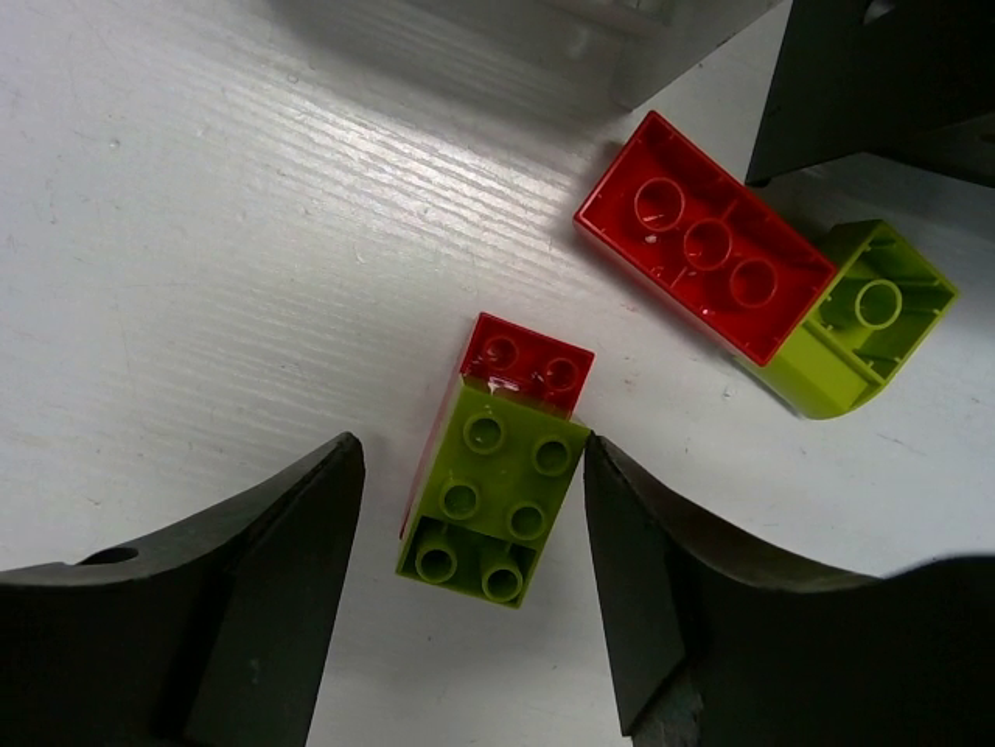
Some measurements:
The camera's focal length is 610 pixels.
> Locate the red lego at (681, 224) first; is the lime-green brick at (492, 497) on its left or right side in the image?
Left.
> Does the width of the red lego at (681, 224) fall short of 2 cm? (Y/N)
N.
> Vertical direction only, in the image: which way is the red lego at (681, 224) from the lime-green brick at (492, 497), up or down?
Up.
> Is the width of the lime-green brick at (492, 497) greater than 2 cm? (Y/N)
Y.
